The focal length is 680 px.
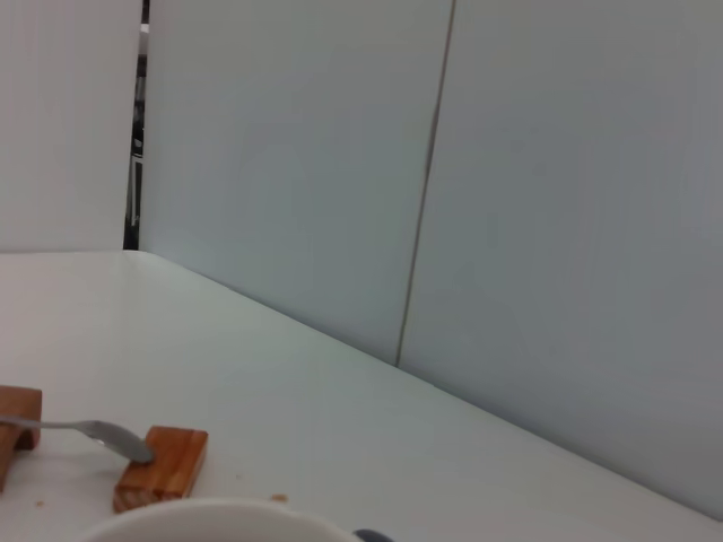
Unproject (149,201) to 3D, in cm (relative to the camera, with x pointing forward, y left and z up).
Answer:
(80.6, 25.7, 8.3)

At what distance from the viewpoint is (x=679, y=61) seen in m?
0.394

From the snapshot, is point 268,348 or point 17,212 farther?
point 17,212

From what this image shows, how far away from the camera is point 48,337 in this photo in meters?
0.509

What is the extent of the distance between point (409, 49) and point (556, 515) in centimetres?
34.4

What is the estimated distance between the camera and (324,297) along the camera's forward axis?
0.616 m

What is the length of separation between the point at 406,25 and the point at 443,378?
0.273 meters

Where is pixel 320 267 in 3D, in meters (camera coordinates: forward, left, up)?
(0.616, 0.044, 0.005)

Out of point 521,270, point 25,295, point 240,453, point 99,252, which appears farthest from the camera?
point 99,252

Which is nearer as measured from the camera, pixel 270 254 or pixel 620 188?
pixel 620 188

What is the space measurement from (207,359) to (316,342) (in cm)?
11.0

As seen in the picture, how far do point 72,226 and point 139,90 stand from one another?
17.0 cm

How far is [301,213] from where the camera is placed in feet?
2.058

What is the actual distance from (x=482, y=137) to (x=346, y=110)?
14.0 centimetres

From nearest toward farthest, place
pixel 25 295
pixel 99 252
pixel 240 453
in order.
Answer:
1. pixel 240 453
2. pixel 25 295
3. pixel 99 252

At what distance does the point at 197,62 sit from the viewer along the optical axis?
0.715m

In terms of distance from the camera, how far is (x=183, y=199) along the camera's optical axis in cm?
75.6

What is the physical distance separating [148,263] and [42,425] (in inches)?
17.17

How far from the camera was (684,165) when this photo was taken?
0.397 m

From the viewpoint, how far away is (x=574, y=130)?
17.30 inches

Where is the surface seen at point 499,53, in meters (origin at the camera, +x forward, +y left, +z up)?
(0.471, -0.089, 0.150)

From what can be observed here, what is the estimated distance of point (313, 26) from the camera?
59.3 centimetres

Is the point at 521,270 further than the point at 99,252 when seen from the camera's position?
No
